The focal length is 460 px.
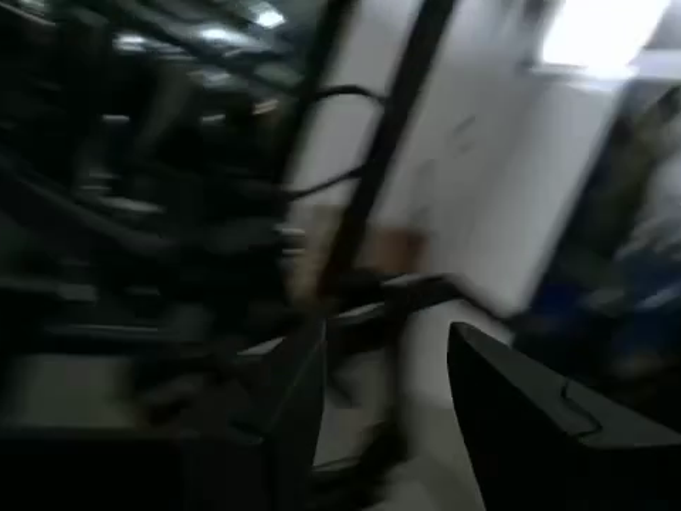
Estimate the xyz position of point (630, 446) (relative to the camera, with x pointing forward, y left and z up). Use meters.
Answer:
(0.052, -0.034, -0.022)

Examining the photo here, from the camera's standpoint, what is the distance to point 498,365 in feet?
0.26

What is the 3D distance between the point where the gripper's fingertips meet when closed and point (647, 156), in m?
3.58

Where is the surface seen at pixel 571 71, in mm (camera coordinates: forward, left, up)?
(3101, -1567, 1249)

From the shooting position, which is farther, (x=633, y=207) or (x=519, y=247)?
(x=519, y=247)

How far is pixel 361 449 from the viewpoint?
0.84 metres

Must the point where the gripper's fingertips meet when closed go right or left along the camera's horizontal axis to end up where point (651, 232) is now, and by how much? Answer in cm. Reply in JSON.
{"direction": "right", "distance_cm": 202.8}

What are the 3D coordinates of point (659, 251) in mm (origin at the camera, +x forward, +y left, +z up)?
(2934, -2062, 23)

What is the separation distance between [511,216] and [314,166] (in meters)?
1.55

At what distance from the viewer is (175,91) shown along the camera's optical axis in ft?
10.78

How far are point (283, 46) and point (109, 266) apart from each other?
11.186 ft

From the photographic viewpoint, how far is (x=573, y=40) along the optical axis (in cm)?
307.8

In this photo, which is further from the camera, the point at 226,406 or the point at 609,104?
the point at 609,104

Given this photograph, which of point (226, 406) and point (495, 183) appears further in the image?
point (495, 183)

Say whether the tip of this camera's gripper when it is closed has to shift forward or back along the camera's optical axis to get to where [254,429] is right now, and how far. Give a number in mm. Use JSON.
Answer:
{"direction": "back", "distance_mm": 51}

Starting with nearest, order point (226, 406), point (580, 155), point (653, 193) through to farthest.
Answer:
point (226, 406)
point (653, 193)
point (580, 155)

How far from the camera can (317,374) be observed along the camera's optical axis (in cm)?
8.7

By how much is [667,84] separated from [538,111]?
78.0 cm

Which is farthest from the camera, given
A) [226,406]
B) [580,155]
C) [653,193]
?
[580,155]

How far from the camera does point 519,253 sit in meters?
3.44

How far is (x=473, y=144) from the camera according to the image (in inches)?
136.13

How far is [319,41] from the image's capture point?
344.8 cm

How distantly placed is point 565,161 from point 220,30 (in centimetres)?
265.0

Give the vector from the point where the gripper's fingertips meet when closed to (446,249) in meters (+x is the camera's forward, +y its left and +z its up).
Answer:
(3.567, -0.835, 0.070)

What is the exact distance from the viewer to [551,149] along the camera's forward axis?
3316 mm

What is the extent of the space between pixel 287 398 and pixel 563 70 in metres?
3.66

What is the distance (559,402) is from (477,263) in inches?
144.01
